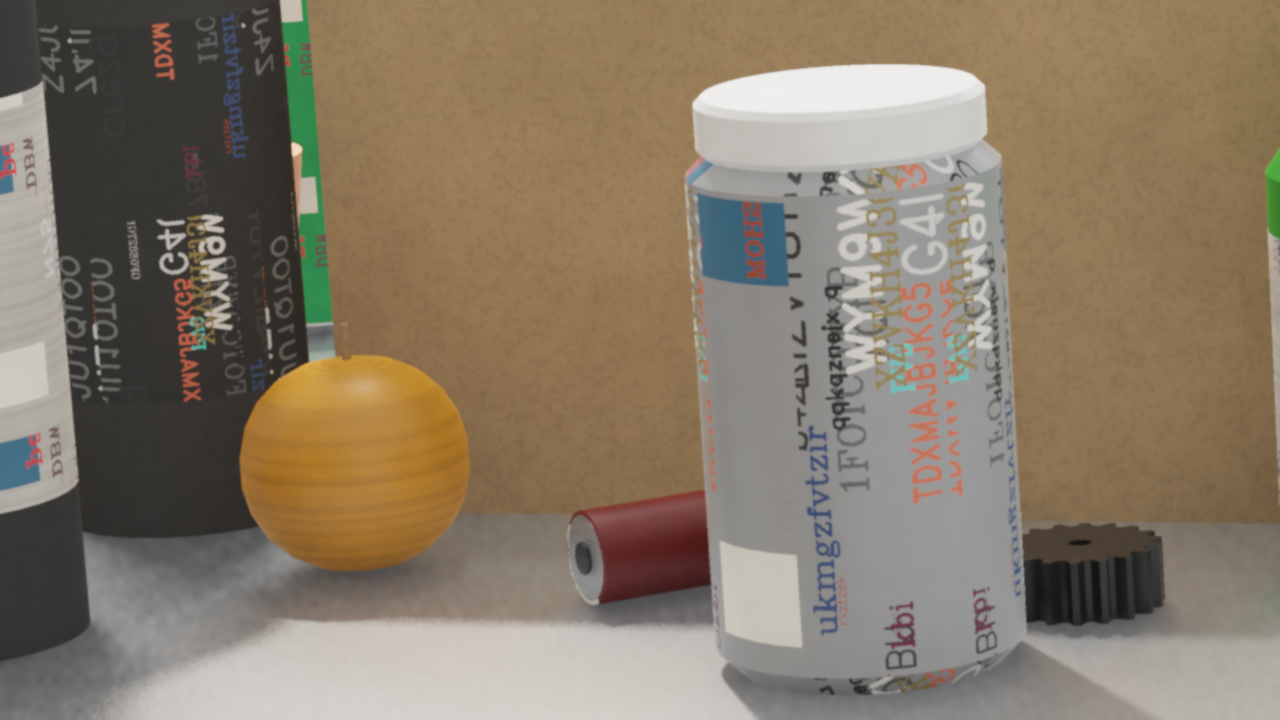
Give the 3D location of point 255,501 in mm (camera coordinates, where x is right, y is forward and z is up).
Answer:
(-107, 1548, -39)

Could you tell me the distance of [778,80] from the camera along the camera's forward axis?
142.1cm

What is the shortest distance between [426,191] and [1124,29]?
0.697 feet

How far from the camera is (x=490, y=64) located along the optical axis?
1589mm

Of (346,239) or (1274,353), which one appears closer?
(1274,353)

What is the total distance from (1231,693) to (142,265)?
37.9 centimetres

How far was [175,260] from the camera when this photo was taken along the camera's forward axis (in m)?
1.599

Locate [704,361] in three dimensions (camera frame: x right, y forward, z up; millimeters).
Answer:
(16, 1405, 0)

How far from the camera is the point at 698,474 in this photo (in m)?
1.596

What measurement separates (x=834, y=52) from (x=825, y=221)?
0.193 m

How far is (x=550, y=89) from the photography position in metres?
1.585

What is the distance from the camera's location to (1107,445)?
155.5cm

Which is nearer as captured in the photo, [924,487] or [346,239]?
[924,487]

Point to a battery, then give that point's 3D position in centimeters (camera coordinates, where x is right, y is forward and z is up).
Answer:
(640, 548), at (0.0, 149.7, -5.1)

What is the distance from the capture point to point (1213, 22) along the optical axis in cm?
151.9

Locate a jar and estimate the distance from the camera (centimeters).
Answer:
[855,379], 137.7 centimeters

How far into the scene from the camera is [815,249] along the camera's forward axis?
1.371 m

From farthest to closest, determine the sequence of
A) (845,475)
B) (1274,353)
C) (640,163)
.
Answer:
1. (640,163)
2. (1274,353)
3. (845,475)

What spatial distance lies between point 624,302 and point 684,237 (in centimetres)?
2.7
